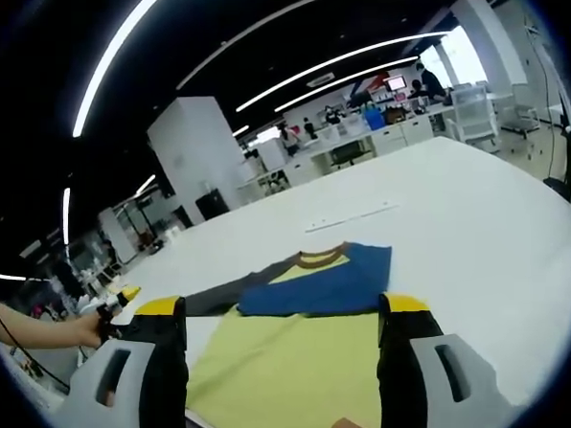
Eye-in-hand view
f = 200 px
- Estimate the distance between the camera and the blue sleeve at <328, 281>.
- It's 0.369 meters away.
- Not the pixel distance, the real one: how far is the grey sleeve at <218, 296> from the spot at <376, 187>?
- I get 0.619 meters.
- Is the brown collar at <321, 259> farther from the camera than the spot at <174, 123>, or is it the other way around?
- The spot at <174, 123> sits farther back.
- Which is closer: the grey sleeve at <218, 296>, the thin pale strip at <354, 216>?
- The grey sleeve, it seems.
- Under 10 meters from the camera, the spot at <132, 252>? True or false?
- True
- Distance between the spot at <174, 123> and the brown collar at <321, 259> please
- roughly 3.327 meters
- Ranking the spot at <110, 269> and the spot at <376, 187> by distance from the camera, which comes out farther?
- The spot at <110, 269>, it's more distant.
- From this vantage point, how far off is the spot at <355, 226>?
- 0.513 meters or so.
